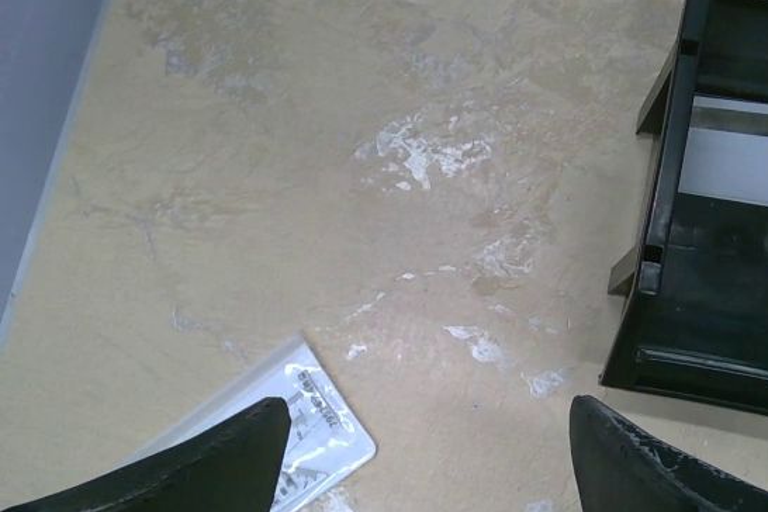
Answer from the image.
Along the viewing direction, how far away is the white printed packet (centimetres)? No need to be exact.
The distance from the camera to the white printed packet is 30 cm.
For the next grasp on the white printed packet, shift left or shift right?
The white printed packet is positioned to the gripper's left.
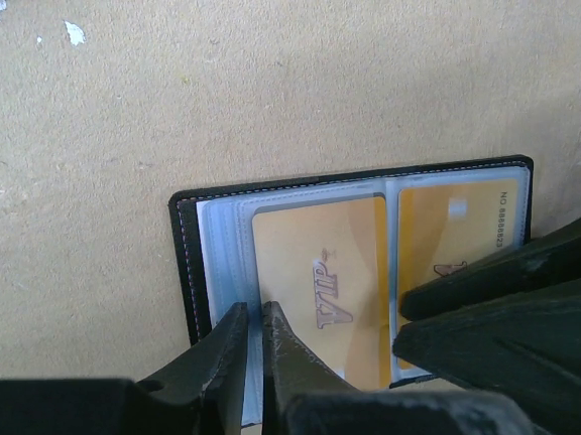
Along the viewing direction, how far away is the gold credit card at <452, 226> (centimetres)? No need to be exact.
The distance from the camera to the gold credit card at <452, 226> is 17 cm.
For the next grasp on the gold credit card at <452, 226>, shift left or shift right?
The gold credit card at <452, 226> is positioned to the gripper's right.
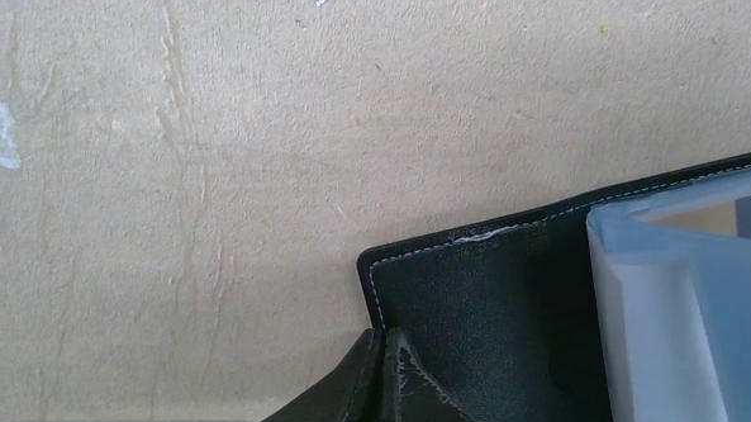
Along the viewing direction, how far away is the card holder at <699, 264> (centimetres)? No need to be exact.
The distance from the camera to the card holder at <699, 264> is 13 cm.
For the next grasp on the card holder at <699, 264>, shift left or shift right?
The card holder at <699, 264> is positioned to the gripper's right.
